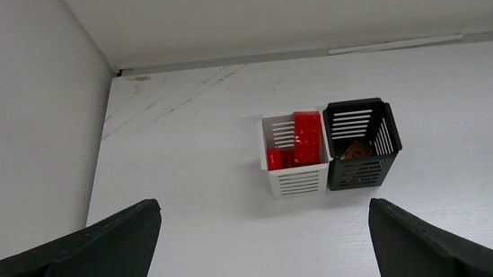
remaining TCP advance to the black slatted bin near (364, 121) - 27 centimeters
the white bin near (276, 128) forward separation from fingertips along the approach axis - 26 centimeters
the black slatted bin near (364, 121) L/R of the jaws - Right
